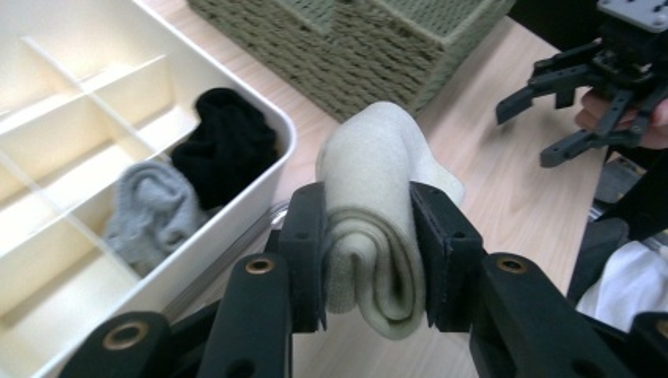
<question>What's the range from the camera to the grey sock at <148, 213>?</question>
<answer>18 centimetres.</answer>
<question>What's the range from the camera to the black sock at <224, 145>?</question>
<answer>18 centimetres.</answer>
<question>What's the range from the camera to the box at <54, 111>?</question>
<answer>20 centimetres.</answer>
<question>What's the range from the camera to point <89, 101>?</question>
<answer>22 centimetres.</answer>
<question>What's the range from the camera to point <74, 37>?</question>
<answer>25 centimetres.</answer>
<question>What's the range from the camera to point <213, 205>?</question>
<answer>19 centimetres.</answer>
